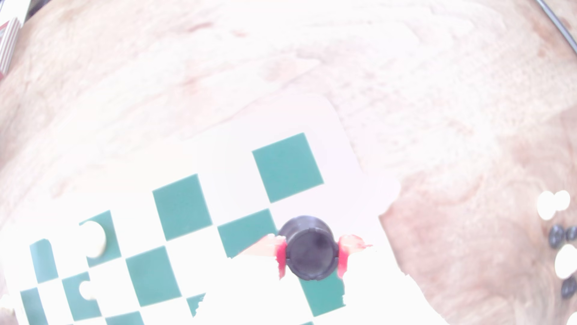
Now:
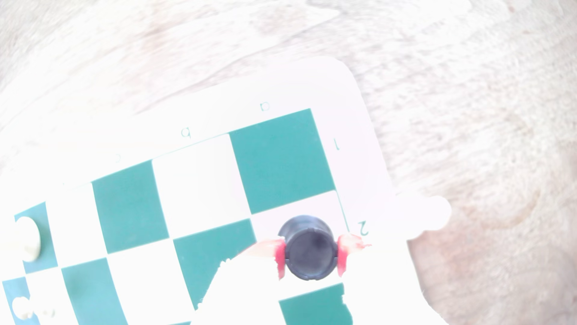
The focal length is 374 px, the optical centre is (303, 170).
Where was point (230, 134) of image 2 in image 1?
[252, 152]
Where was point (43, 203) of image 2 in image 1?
[108, 211]
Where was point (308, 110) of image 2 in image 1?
[302, 133]
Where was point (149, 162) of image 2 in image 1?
[195, 175]
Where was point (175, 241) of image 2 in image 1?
[218, 227]
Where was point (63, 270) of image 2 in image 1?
[127, 259]
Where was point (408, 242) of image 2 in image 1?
[379, 217]
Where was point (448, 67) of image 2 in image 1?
[401, 93]
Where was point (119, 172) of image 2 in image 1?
[173, 183]
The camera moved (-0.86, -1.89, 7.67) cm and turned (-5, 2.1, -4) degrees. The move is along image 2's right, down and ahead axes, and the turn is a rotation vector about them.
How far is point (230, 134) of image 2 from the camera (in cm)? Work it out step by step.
Match in image 1: (252, 152)
Lens distortion: small
Without the rotation = (252, 152) rotated by (5, -2.1, 4) degrees = (240, 115)
Shift in y = 115 - 134 = -19 px
Pixels from centre = 115 - 170 = -55 px
Depth = (focal length * move down - pixels from centre * move ahead) / shift = (374 * (-1.89) - (-55) * 7.67) / (-19) = (-706.86 - (-421.85)) / (-19) = -285.01 / (-19) = 15.0 cm
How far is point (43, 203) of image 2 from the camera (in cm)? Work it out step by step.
Match in image 1: (108, 211)
Lens distortion: too large to triangulate
Depth: about 15.4 cm
